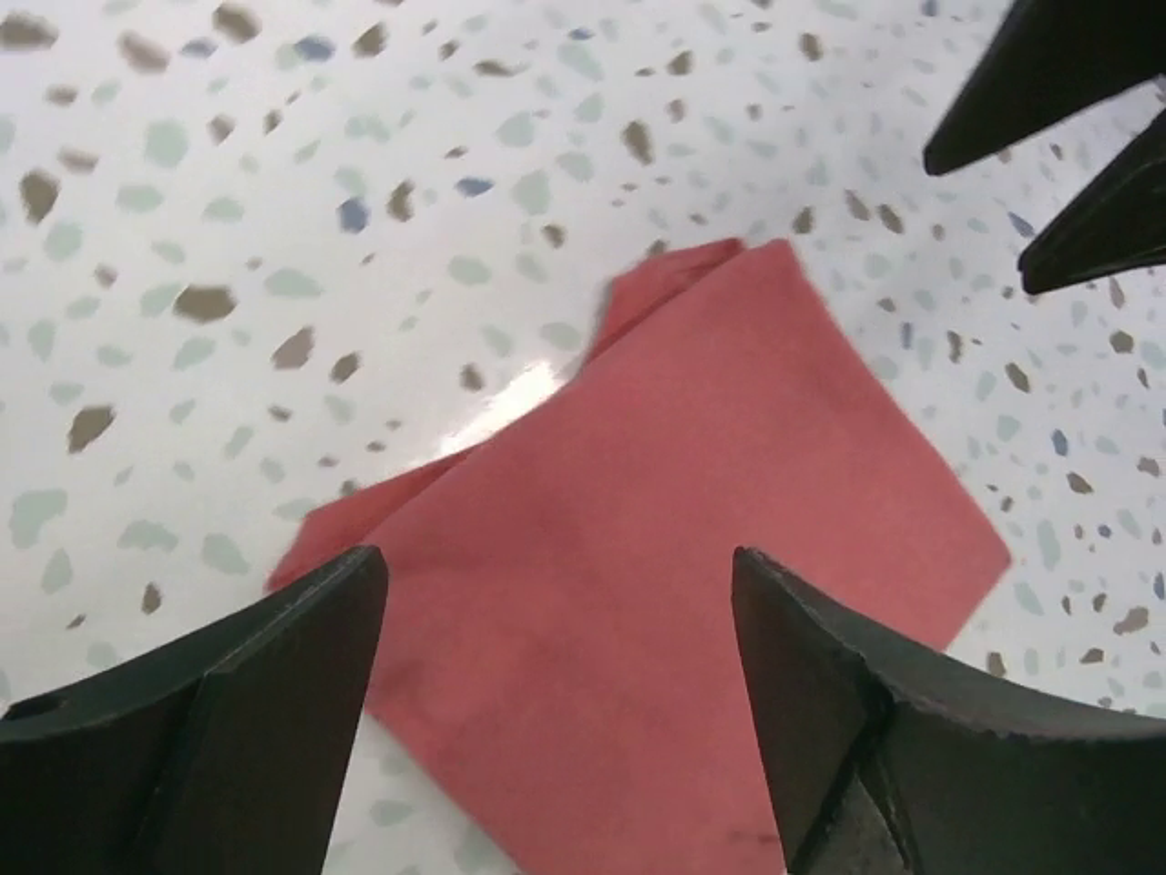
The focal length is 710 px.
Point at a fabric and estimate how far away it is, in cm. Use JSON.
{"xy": [556, 673], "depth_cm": 29.3}
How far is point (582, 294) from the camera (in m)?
0.33
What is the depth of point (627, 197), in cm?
35.1
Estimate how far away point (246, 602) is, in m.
0.26
